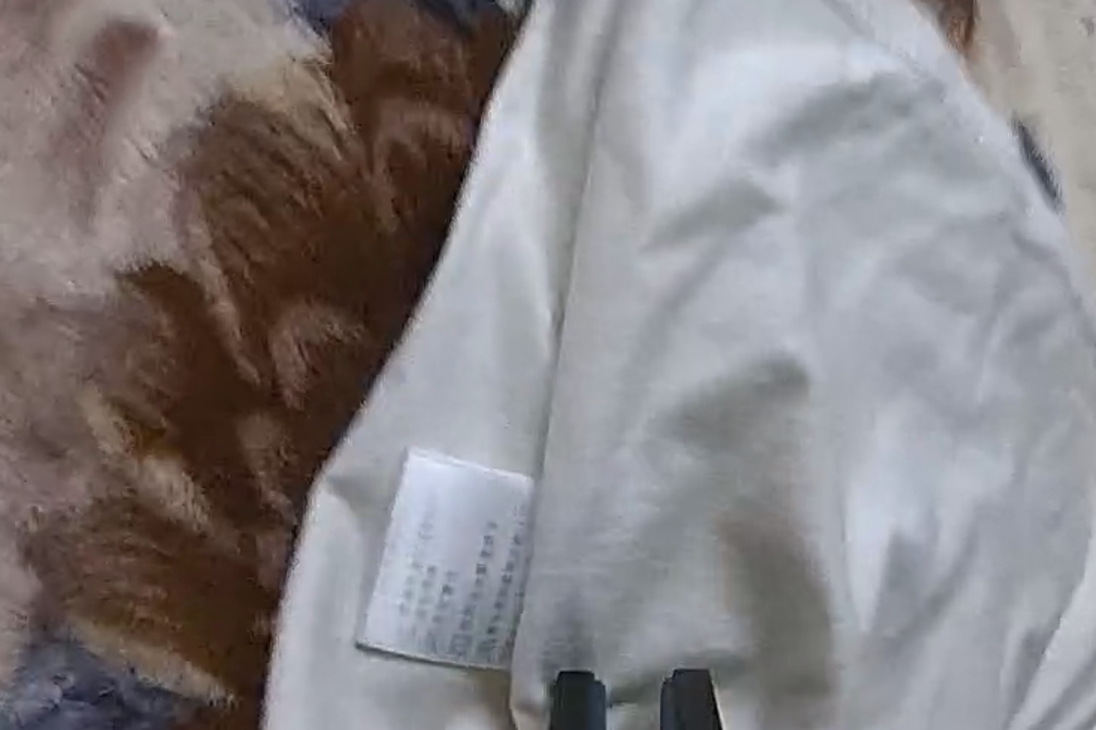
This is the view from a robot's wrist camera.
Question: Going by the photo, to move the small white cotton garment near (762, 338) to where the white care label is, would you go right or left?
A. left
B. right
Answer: A

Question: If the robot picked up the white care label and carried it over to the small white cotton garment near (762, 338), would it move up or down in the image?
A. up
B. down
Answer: A

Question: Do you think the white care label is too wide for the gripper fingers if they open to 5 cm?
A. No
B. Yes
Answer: A

